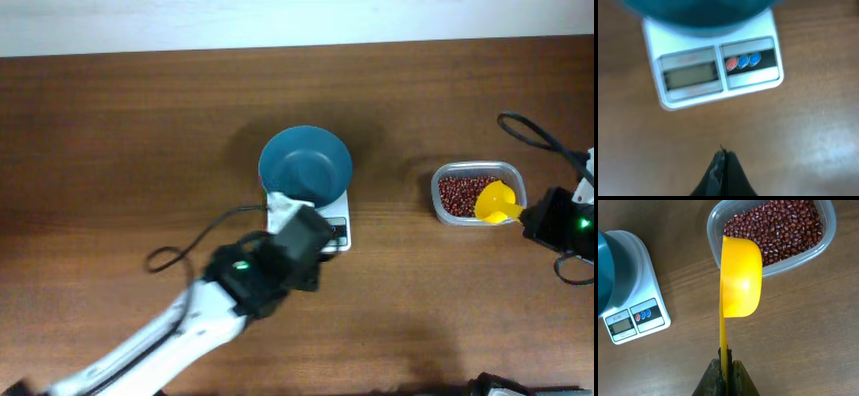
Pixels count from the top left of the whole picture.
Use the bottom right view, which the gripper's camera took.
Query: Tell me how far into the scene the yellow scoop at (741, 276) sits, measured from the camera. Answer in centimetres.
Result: 12.4 centimetres
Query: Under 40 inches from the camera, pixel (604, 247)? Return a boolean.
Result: true
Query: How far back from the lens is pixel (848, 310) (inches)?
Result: 12.1 inches
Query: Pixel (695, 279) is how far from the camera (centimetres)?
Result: 39.4 centimetres
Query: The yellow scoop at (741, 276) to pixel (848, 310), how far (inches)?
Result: 9.9 inches
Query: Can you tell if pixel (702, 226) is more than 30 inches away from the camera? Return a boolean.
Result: false
